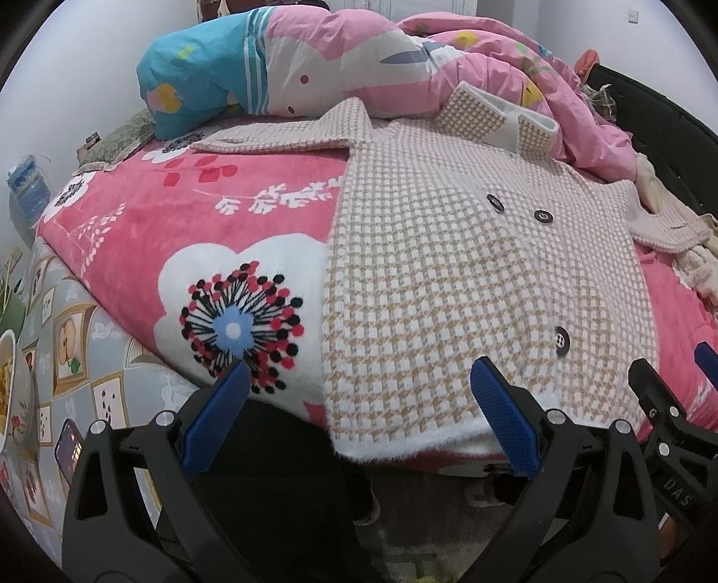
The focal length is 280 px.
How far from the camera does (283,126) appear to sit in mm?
493

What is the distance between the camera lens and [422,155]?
0.388 m

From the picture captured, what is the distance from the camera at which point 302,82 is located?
0.454m

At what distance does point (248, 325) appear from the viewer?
0.741ft

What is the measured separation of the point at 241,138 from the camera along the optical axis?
465 mm

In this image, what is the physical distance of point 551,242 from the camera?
27.1 centimetres

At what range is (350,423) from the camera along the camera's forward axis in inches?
7.52

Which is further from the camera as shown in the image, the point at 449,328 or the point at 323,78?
the point at 323,78

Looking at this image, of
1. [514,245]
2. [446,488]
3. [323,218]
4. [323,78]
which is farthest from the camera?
[446,488]

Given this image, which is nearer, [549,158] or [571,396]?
[571,396]

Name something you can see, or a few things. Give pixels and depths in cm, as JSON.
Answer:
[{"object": "coat", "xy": [448, 287], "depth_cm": 22.5}, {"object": "pink floral blanket", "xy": [188, 215], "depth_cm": 31.3}]

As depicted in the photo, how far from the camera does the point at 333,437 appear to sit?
19.6 centimetres

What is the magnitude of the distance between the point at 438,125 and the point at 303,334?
0.501 m

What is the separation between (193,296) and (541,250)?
14.85 inches

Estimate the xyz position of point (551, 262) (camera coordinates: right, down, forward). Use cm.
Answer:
(21.1, -2.6, 25.2)

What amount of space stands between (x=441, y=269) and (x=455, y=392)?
0.343ft

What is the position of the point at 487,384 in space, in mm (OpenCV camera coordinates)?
(49, 38, 94)

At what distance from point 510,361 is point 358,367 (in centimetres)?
11.7
